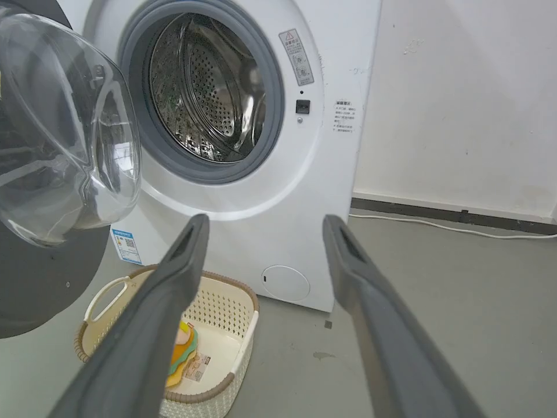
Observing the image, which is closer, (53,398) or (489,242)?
(53,398)

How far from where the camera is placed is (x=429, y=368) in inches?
2.24

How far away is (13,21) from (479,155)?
3.630 feet

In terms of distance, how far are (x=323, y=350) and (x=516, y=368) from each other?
1.275 ft

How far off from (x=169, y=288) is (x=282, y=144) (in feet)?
1.479

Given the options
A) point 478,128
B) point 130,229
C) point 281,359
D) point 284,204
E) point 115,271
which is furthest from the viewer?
point 478,128

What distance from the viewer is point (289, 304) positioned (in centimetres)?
71.8

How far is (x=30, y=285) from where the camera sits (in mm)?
282

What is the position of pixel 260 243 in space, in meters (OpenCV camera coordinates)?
(-0.039, 0.073, 0.610)

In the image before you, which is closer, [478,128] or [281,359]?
[281,359]

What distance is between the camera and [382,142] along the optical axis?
968mm

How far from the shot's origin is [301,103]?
0.461 meters

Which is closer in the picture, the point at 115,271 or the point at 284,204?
the point at 284,204

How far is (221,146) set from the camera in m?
0.930

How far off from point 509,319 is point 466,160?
48.0cm

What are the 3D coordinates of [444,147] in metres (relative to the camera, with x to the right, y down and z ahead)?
(0.521, -0.196, 0.926)

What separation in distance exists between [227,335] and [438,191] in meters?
0.828

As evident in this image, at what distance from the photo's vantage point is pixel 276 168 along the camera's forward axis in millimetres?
533

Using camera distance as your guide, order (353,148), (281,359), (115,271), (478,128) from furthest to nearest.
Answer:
1. (478,128)
2. (115,271)
3. (281,359)
4. (353,148)

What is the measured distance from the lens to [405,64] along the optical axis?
838 mm

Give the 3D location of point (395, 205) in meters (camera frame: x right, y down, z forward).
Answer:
(0.425, -0.013, 1.063)

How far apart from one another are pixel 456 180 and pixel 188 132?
2.841 ft

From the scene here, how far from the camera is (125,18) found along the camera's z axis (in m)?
0.469
